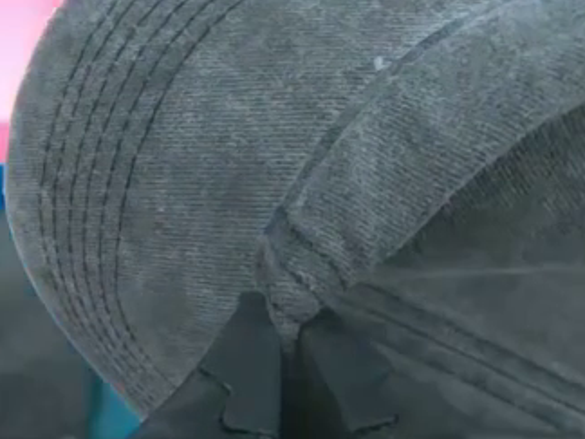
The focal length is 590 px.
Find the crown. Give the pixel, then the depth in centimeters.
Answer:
[286, 280], 9.9 centimeters

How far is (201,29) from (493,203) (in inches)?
2.61

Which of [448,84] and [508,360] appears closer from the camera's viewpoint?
[448,84]

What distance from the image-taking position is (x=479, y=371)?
12.9 centimetres

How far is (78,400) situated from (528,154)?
19.8cm

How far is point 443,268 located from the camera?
12.6 centimetres

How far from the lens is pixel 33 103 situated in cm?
11.7

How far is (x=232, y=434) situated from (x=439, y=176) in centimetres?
5.9

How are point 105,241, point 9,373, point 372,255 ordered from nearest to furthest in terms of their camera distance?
point 372,255
point 105,241
point 9,373

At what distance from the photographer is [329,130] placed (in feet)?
0.35

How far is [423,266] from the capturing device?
12.4 centimetres

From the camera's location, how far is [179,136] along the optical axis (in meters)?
0.11

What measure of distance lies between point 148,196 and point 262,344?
4.7cm

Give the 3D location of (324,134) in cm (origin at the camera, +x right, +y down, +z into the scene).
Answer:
(0.5, -1.5, 10.6)

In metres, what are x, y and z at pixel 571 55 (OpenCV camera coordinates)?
(0.046, -0.027, 0.103)

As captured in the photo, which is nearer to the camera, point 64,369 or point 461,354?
point 461,354

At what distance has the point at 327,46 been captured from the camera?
0.359ft

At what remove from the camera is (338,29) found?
0.11 metres
